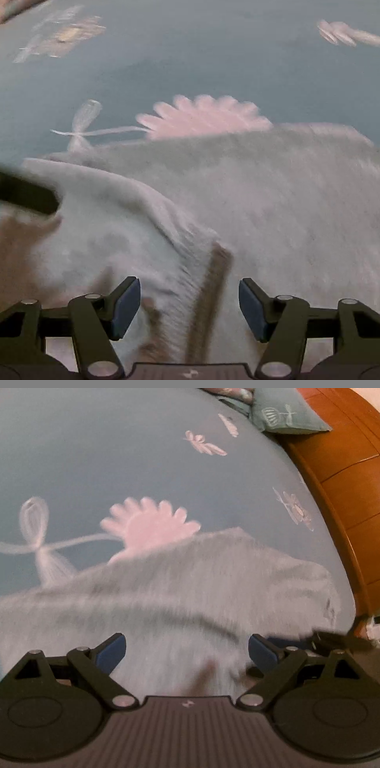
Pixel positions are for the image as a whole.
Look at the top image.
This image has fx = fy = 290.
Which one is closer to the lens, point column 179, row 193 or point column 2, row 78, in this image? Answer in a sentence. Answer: That would be point column 179, row 193.
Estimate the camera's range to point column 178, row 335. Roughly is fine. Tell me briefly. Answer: Estimated at 17cm.
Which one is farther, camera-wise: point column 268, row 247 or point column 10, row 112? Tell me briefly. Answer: Looks like point column 10, row 112.
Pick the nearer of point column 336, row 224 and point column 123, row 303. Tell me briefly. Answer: Looks like point column 123, row 303.
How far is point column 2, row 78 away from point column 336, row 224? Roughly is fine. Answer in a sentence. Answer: I get 68cm.
